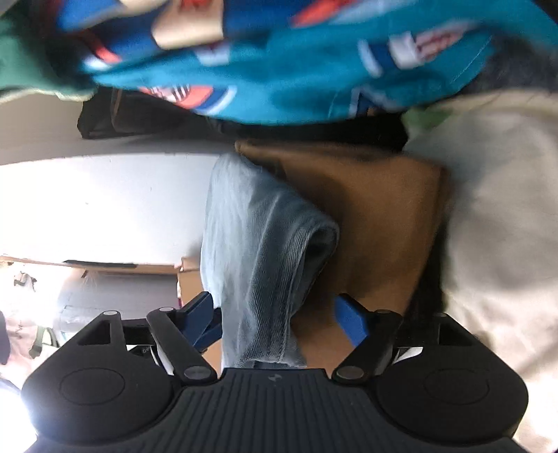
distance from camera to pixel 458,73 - 9.5 cm
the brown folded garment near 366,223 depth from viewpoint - 13.0 cm
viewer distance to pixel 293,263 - 14.0 cm
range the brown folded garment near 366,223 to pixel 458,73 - 10.5 cm
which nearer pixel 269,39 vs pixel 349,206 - Pixel 269,39
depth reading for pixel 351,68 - 11.1 cm
